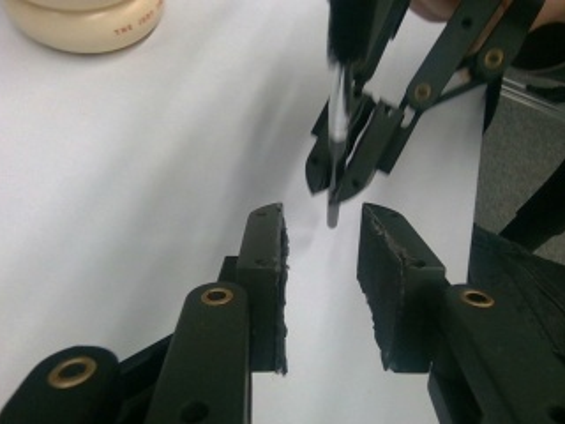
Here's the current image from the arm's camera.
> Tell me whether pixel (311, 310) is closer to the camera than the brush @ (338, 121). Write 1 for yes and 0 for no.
0
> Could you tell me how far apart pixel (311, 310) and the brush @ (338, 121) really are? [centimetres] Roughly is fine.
12 cm
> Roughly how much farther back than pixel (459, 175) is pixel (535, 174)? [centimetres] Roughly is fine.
80 cm
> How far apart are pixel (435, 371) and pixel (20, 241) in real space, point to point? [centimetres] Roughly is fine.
21 cm
